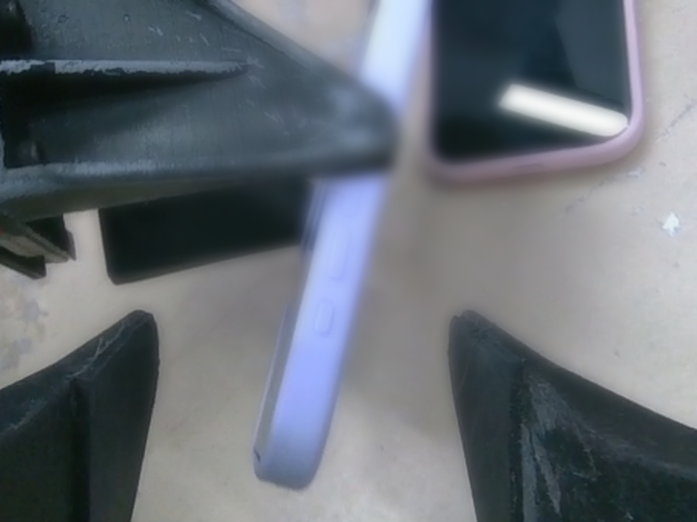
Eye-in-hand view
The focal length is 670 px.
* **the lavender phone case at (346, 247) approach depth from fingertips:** 0.8 cm.
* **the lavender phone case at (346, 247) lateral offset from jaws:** 0.9 cm to the right.
